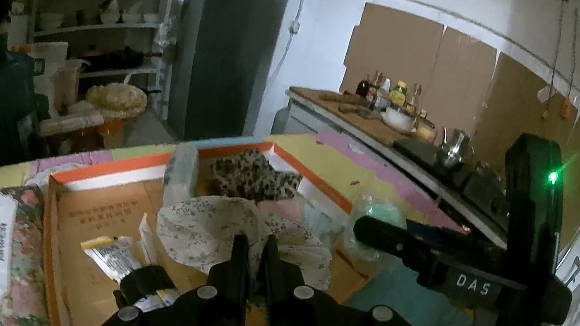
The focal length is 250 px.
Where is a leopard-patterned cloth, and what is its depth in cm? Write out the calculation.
Location: (255, 173)
Edge pixels: (210, 167), (299, 184)
Size in the image = √((299 - 210)² + (184 - 167)²) = 91 px
Real size ≈ 10.4 cm
Depth = focal length · real size / size in the image = 250 · 10.4 / 91 = 28.6 cm
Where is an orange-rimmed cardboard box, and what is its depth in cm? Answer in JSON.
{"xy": [52, 243], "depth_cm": 15.4}
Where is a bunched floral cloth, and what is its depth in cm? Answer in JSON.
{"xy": [209, 223], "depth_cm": 12.9}
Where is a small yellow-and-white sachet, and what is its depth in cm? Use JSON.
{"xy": [110, 252], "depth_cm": 15.2}
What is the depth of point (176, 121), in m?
2.064
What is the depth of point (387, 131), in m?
0.969
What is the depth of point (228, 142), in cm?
41.5
